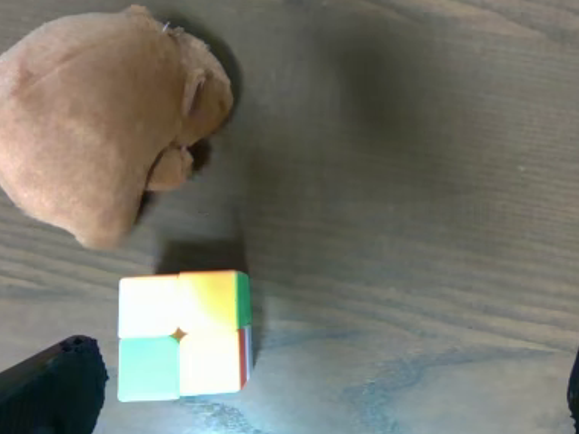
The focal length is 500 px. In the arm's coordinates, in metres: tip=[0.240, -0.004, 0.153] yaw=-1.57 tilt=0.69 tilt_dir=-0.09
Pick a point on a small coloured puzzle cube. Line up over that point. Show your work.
Small coloured puzzle cube: pixel (185, 311)
Spot straight below the gripper: (304, 328)
Error right in the picture ≈ -0.050 m
Error up in the picture ≈ 0.009 m
Picture right, in the arm's axes = (cos(yaw), sin(yaw)) = (cos(-1.57), sin(-1.57)) = (0.001, -1.000)
Picture up, in the arm's axes = (-sin(yaw), cos(yaw)) = (1.000, 0.001)
Move = error right × picture right + error up × picture up = -0.050 × (0.001, -1.000) + 0.009 × (1.000, 0.001) = (0.009, 0.050) m
Target = tip + move = (0.240, -0.004) + (0.009, 0.050) = (0.249, 0.046) m
Length of the move = √(0.009² + 0.050²) = 0.051 m
Lined up before the move (within 0.02 m)? 0.051 ≥ 0.02, so no
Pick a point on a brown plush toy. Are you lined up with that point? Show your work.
Brown plush toy: pixel (87, 107)
Spot straight below the gripper: (304, 328)
Error right in the picture ≈ -0.086 m
Error up in the picture ≈ 0.084 m
Picture right, in the arm's axes = (cos(yaw), sin(yaw)) = (cos(-1.57), sin(-1.57)) = (0.001, -1.000)
Picture up, in the arm's axes = (-sin(yaw), cos(yaw)) = (1.000, 0.001)
Move = error right × picture right + error up × picture up = -0.086 × (0.001, -1.000) + 0.084 × (1.000, 0.001) = (0.084, 0.086) m
Target = tip + move = (0.240, -0.004) + (0.084, 0.086) = (0.324, 0.082) m
Length of the move = √(0.084² + 0.086²) = 0.120 m
Lined up (within 0.02 m)? 0.120 ≥ 0.02, so no
